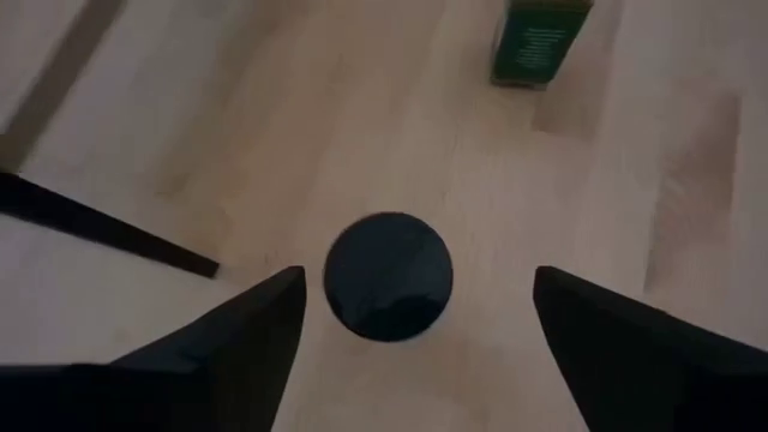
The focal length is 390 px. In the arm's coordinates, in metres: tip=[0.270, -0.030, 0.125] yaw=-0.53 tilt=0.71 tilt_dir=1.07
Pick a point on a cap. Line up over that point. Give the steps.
Cap: pixel (389, 276)
Spot straight below the gripper: (419, 298)
Gap right in the image ≈ -0.009 m
Gap up in the image ≈ 0.006 m
Image right, in the arm's axes = (cos(yaw), sin(yaw)) = (cos(-0.53), sin(-0.53)) = (0.863, -0.506)
Image up, in the arm's axes = (-sin(yaw), cos(yaw)) = (0.506, 0.863)
Move = gap right × image right + gap up × image up = -0.009 × (0.863, -0.506) + 0.006 × (0.506, 0.863) = (-0.005, 0.010) m
Target = tip + move = (0.270, -0.030) + (-0.005, 0.010) = (0.265, -0.020) m
Length of the move = √((-0.005)² + 0.010²) = 0.011 m
Lined up before moving (within 0.02 m)? 0.011 < 0.02, so yes
